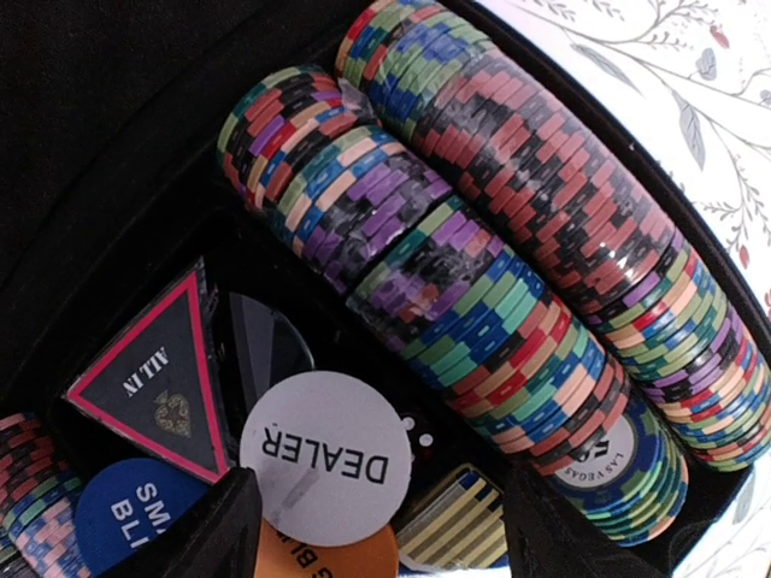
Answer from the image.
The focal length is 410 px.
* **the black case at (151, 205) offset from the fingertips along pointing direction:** 1 in
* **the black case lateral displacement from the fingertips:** Left 2 in
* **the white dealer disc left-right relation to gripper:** Left
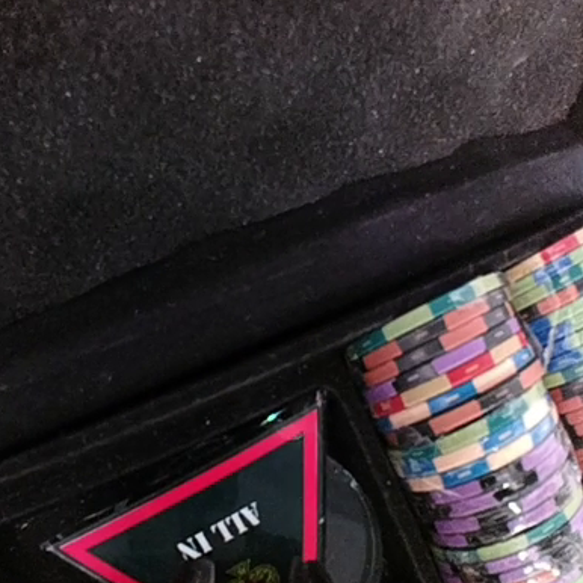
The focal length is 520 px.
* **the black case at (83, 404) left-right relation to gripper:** Left
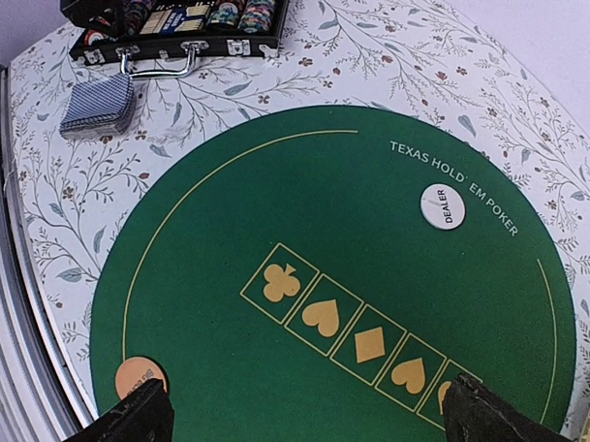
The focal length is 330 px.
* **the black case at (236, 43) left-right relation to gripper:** Left
